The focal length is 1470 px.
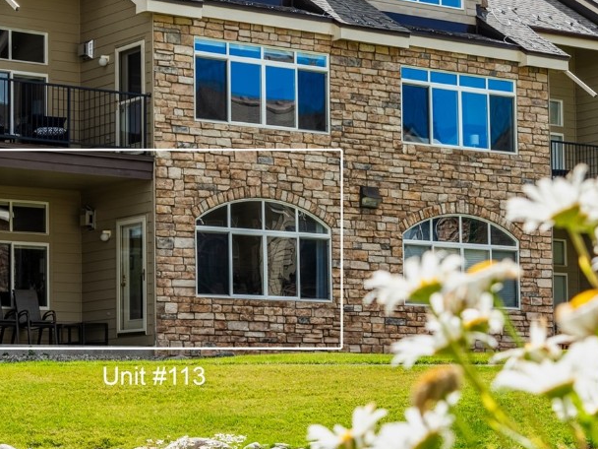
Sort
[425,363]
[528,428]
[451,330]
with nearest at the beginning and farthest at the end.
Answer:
[451,330] → [528,428] → [425,363]

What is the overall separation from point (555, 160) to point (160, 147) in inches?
389

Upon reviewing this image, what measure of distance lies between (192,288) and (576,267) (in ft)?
34.7

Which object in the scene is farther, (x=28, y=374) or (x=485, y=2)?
(x=485, y=2)

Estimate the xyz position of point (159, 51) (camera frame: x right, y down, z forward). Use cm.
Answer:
(-208, -258, 2192)

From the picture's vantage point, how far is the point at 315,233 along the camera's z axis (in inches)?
922

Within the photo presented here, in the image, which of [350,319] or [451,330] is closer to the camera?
[451,330]

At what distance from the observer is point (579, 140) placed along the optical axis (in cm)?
3008

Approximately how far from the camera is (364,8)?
24.9 meters

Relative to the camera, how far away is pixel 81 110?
2287 cm

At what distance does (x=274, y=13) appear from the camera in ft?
75.6

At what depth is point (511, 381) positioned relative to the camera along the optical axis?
2391 millimetres

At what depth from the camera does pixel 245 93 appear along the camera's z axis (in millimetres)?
22899

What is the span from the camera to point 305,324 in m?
23.1

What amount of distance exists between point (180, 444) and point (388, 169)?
40.1ft

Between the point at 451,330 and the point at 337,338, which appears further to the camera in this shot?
the point at 337,338

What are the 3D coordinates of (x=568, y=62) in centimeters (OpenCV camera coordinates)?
(530, -319, 2922)

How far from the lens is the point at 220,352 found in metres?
21.8

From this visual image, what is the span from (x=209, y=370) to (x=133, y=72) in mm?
6319

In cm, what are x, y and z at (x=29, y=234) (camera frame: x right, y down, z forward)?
(-423, 17, 2291)

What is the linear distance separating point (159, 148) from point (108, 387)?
636 centimetres

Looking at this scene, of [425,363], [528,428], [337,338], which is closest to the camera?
[528,428]

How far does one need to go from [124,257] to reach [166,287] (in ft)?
4.03
